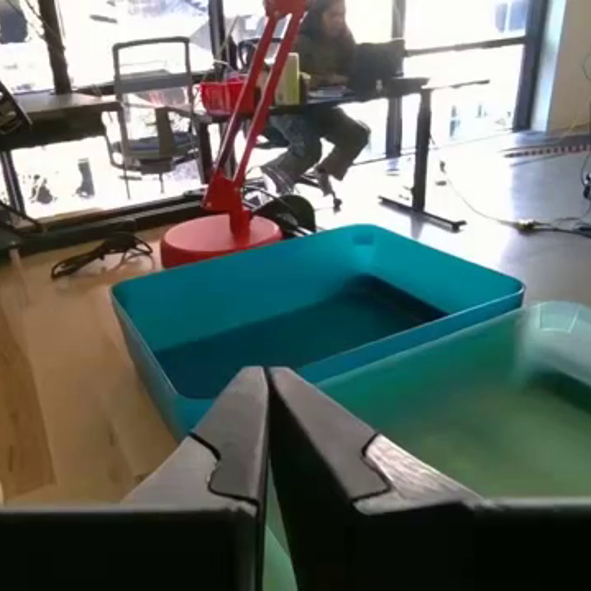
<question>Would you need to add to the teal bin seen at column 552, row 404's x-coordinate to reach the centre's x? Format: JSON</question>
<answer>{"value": "no"}</answer>
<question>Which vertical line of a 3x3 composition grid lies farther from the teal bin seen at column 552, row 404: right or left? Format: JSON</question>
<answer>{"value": "left"}</answer>
